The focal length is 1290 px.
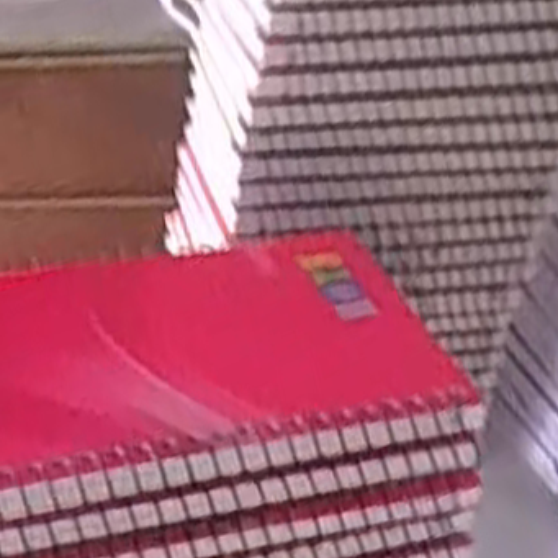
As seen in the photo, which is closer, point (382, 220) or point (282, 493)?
point (282, 493)

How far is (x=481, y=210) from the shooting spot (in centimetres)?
49.8

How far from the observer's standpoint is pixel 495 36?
0.458 m

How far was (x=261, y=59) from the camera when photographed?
0.443m

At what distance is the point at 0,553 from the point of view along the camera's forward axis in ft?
0.932

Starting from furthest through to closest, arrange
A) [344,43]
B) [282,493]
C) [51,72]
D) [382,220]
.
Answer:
[51,72] > [382,220] > [344,43] > [282,493]

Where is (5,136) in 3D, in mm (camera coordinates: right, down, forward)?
(-127, -66, 601)

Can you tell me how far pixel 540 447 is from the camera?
58.0 cm

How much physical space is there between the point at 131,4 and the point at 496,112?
19.28 inches

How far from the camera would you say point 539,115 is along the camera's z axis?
47.5 centimetres

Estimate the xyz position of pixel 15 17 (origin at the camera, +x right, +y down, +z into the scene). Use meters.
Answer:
(-0.181, -0.179, 0.890)

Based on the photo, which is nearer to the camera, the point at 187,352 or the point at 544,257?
the point at 187,352

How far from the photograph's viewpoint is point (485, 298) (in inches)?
20.71

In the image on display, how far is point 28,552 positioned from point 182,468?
4.0 cm

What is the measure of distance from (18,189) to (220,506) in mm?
351

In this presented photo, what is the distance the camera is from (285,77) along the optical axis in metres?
0.444

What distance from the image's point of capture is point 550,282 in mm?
536

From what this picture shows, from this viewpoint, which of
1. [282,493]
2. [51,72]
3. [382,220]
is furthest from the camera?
[51,72]

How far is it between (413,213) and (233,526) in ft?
0.694

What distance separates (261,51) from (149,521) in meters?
0.199

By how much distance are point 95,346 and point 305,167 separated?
0.176m

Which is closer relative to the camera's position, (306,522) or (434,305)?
(306,522)

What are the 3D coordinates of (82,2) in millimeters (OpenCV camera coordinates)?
(-140, -196, 928)
